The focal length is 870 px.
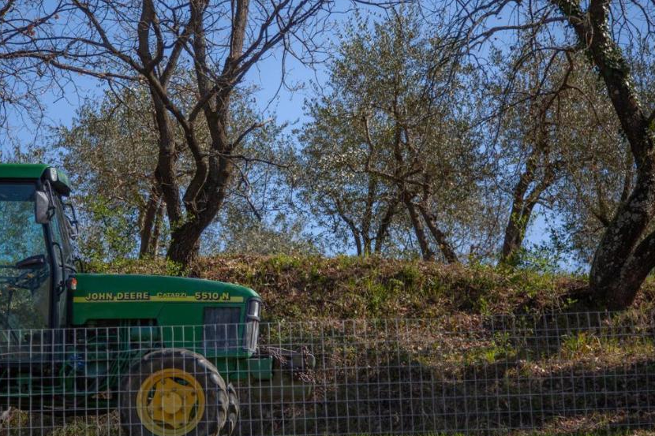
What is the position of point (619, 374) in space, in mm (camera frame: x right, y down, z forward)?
(3134, 1677, 9508)

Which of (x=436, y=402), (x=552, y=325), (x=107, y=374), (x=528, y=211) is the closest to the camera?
(x=107, y=374)

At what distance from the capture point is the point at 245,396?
9.05 metres

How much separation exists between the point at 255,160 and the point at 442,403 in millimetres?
4857

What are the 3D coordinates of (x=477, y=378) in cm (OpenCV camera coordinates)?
(177, 190, 1044)

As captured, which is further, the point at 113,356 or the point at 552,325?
the point at 552,325

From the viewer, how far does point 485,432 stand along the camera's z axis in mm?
8903

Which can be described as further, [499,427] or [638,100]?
[638,100]

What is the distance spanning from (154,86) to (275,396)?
5222 millimetres

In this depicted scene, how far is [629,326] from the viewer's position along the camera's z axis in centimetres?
1040

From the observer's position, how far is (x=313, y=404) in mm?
9364

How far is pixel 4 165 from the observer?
26.3ft

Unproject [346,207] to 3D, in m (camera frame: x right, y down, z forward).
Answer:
(0.44, -0.25, 20.95)

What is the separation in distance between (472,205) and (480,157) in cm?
673

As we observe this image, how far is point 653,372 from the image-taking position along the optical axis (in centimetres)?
1000

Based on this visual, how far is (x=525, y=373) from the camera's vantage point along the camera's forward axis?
10.5m

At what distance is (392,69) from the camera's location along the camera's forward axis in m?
18.9

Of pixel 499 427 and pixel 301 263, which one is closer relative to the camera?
pixel 499 427

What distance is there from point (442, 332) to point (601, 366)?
2074mm

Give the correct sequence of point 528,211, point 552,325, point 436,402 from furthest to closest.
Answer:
point 528,211 > point 552,325 > point 436,402

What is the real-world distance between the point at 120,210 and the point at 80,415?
621cm

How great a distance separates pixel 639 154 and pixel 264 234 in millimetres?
15358

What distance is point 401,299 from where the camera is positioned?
13011 millimetres
